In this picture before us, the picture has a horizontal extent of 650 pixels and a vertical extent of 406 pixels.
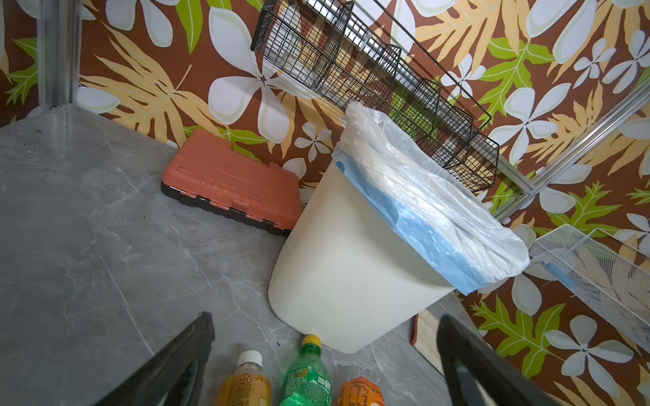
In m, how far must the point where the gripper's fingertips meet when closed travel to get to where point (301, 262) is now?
0.215

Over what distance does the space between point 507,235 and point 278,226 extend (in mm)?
374

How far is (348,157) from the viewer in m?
0.232

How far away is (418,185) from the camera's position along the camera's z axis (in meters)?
0.198

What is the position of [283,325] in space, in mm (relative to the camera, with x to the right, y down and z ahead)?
(-64, 185, 362)

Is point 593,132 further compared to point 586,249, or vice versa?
point 593,132

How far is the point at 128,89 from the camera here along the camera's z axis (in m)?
0.468

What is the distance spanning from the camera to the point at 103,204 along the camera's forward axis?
1.109 ft

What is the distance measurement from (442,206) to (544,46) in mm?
618

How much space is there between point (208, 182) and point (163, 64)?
252mm

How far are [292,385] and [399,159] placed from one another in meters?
0.270

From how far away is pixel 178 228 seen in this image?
0.378 meters

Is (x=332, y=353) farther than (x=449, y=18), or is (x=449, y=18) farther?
(x=449, y=18)

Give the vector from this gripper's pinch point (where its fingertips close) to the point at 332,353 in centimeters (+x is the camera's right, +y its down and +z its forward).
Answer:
(1.5, 18.4, 28.0)

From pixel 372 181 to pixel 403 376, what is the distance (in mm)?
401

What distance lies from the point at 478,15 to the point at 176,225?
0.702m

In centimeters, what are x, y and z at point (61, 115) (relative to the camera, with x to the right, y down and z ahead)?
(-46.9, -14.3, 40.6)

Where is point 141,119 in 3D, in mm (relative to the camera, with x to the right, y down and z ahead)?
(-403, -168, 503)

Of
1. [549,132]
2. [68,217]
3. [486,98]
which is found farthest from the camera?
[549,132]

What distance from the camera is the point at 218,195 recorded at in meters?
0.417

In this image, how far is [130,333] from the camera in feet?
0.838

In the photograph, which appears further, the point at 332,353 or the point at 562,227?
the point at 562,227

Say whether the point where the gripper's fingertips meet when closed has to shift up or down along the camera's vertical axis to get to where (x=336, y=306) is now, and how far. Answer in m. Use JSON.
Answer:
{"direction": "down", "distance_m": 0.085}

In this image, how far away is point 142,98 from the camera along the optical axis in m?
0.481

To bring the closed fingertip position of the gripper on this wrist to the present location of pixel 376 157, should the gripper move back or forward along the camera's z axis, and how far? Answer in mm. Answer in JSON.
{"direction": "forward", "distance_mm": 110}

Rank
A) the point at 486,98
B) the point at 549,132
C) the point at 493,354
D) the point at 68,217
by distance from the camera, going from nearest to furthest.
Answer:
the point at 493,354 → the point at 68,217 → the point at 486,98 → the point at 549,132

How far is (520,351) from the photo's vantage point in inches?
26.12
